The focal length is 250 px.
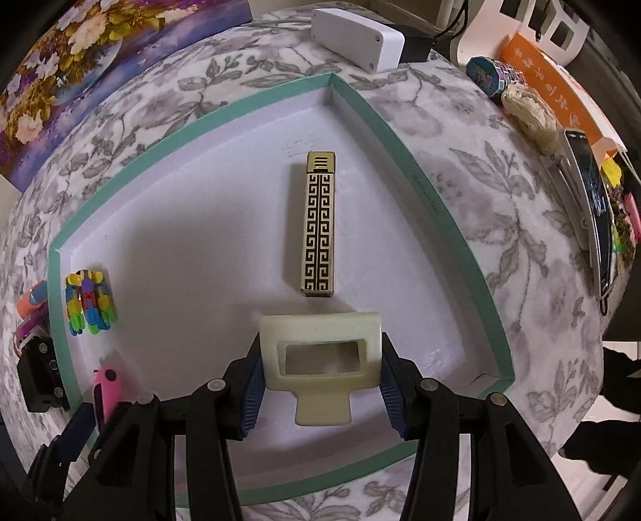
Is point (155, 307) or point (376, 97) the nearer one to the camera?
point (155, 307)

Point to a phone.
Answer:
(593,208)

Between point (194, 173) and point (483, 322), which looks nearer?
point (483, 322)

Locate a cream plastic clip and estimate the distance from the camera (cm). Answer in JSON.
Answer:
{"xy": [321, 353], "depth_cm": 11.8}

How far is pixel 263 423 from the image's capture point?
11.9 cm

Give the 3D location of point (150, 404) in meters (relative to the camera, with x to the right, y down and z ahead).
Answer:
(-0.057, 0.044, 0.061)

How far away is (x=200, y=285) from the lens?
0.14 m

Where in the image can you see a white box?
(356, 33)

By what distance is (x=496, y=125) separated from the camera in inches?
6.20

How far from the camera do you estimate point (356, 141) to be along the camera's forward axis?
149 millimetres

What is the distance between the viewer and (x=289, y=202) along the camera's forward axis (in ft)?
0.47

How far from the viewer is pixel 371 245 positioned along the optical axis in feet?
0.44

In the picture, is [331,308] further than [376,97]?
No

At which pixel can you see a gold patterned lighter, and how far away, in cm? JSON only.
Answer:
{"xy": [318, 224], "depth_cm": 11.7}

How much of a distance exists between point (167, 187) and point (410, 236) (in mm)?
172

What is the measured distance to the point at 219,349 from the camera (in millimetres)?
128

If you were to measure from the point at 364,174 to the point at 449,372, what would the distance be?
130 mm

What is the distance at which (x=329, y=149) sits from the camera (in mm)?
149

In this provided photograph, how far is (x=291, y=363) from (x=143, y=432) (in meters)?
0.07

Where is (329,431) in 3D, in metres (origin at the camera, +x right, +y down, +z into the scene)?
(0.006, 0.087, 0.117)

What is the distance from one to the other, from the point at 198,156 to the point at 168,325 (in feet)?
0.40
